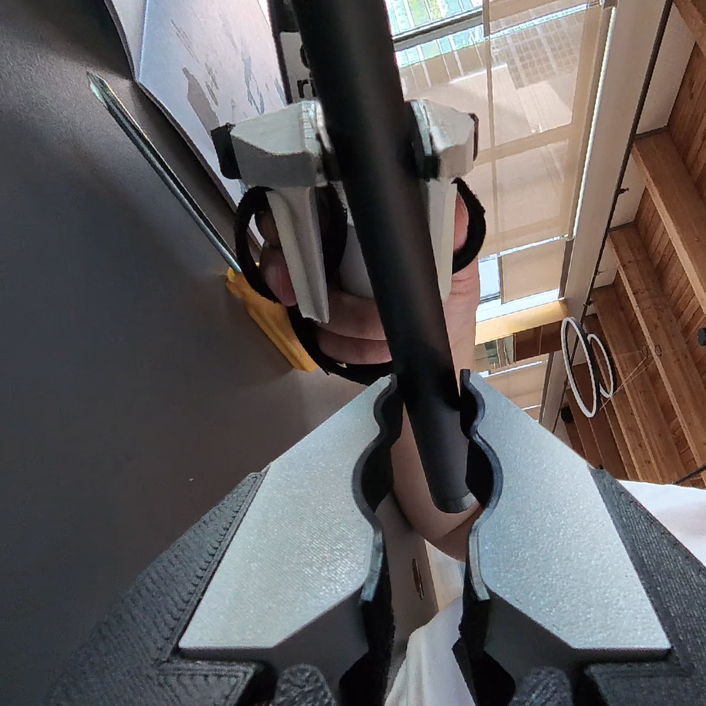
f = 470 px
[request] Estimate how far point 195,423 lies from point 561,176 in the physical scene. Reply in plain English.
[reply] Best guess: 523.3 cm.
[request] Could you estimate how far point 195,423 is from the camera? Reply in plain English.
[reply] Around 16.0 cm.
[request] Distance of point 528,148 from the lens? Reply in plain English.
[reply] 436.7 cm or so.
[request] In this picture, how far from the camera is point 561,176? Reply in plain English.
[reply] 463.4 cm, roughly.
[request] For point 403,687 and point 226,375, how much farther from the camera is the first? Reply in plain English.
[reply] It's 6.8 cm farther away.
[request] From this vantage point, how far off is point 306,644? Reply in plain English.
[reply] The depth is 6.2 cm.
